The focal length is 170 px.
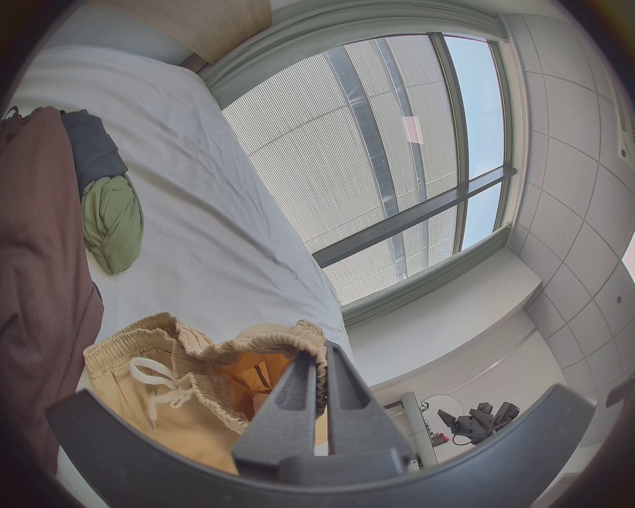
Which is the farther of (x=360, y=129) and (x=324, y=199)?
(x=324, y=199)

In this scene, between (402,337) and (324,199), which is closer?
(324,199)

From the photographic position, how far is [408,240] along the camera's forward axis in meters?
1.548

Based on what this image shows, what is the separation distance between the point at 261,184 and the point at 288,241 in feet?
1.159

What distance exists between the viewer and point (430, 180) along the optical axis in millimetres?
1293

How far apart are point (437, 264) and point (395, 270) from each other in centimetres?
54.2

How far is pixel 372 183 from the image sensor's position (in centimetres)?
125.7

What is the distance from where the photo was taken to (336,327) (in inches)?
42.94

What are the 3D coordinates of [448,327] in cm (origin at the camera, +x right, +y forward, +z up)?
(147.9, 153.8, -83.0)

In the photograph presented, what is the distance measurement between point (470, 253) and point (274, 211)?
7.329 ft

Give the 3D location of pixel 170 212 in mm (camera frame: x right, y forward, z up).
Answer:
(-279, 260, 79)

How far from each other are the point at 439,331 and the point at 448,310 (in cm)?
28.2

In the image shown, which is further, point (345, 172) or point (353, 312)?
point (353, 312)

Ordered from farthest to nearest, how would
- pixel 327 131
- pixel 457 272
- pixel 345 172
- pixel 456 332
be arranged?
pixel 457 272 → pixel 456 332 → pixel 345 172 → pixel 327 131

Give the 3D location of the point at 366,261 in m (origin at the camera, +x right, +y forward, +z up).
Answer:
(0.481, 1.608, -0.073)

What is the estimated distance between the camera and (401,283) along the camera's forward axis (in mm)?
1767

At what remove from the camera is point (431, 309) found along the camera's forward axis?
5.788 ft

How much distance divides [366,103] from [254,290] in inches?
50.77

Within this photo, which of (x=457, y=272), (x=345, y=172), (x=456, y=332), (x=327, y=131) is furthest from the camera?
(x=457, y=272)

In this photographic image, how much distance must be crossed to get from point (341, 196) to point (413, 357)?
180.3cm

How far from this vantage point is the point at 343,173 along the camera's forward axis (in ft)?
3.865

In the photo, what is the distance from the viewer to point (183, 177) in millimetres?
316

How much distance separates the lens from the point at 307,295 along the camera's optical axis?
825 millimetres
